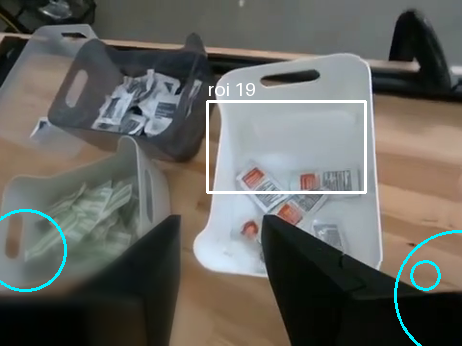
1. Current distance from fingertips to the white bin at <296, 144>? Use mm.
258 millimetres
